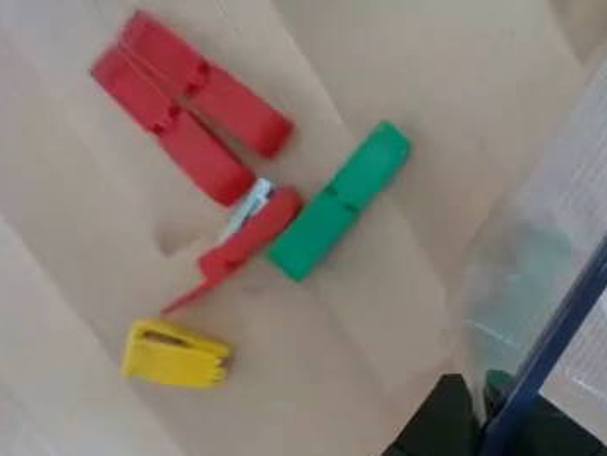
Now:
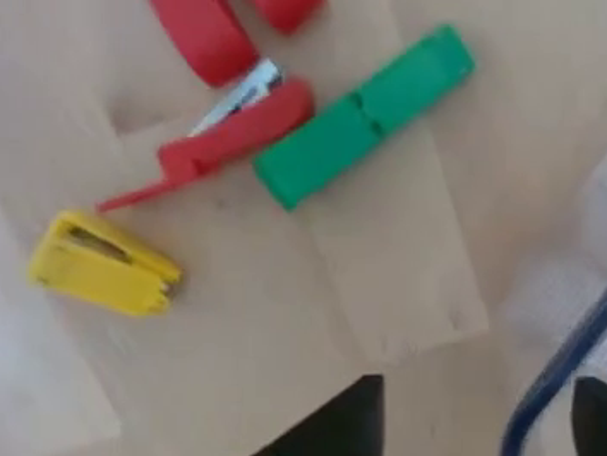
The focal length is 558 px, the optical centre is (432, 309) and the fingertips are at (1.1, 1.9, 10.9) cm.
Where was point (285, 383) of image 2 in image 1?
[327, 420]
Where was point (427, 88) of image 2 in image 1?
[381, 170]
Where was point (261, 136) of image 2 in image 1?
[269, 233]
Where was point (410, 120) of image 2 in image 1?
[374, 196]
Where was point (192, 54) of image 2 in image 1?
[207, 187]
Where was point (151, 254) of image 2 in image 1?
[206, 339]
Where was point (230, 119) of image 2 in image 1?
[244, 226]
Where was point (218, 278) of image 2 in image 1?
[260, 347]
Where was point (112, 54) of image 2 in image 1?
[152, 200]
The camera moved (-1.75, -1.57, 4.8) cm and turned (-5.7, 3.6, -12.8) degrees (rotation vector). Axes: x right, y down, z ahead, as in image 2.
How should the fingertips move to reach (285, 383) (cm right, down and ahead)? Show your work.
Same point in image 1: (327, 420)
Lens distortion: small
Without the rotation = (327, 420) rotated by (5.7, -3.6, 12.8) degrees = (276, 335)
Disparity in y = 335 − 383 = -48 px
Pixels from centre = 335 − 309 = 26 px
Depth = (focal length × move down − pixels from centre × move ahead) ÷ disparity = (558 × (-1.57) − 26 × 4.8) ÷ (-48) = (-876.06 − 124.8) ÷ (-48) = -1000.86 ÷ (-48) = 20.9 cm
Right of the camera = (x − centre x) × depth ÷ focal length = (285 − 432) × 20.9 ÷ 558 = -5.5 cm
Down from the camera = (y − centre y) × depth ÷ focal length = (383 − 309) × 20.9 ÷ 558 = 2.8 cm
From the fingertips = (right, down, depth) − fingertips = (-5.5, 2.8, 20.9) − (1.1, 1.9, 10.9) = (-6.6, 0.9, 10.0) cm
Is that point where the fingertips would close? no
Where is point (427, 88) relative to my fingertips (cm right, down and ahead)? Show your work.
Same point in image 1: (381, 170)
Lens distortion: small
Without the rotation = (381, 170) rotated by (5.7, -3.6, 12.8) degrees = (383, 96)
Disparity in x = 383 − 427 = -44 px
Pixels from centre = 383 − 432 = -49 px
Depth = (focal length × move right − pixels from centre × move ahead) ÷ disparity = (558 × (-1.75) − (-49) × 4.8) ÷ (-44) = (-976.5 − (-235.2)) ÷ (-44) = -741.3 ÷ (-44) = 16.8 cm
Right of the camera = (x − centre x) × depth ÷ focal length = (427 − 432) × 16.8 ÷ 558 = -0.2 cm
Down from the camera = (y − centre y) × depth ÷ focal length = (88 − 309) × 16.8 ÷ 558 = -6.7 cm
From the fingertips = (right, down, depth) − fingertips = (-0.2, -6.7, 16.8) − (1.1, 1.9, 10.9) = (-1.3, -8.6, 5.9) cm
Is that point where the fingertips would close? no
